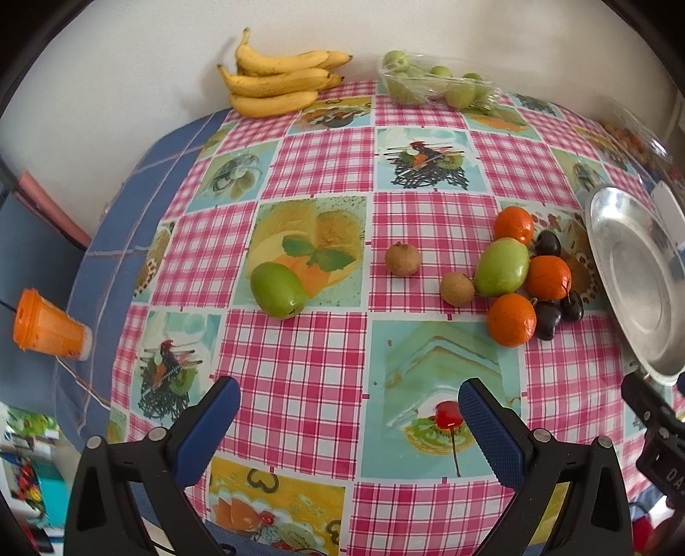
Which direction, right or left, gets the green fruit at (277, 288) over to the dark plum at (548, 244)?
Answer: right
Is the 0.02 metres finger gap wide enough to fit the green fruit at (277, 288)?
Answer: nope
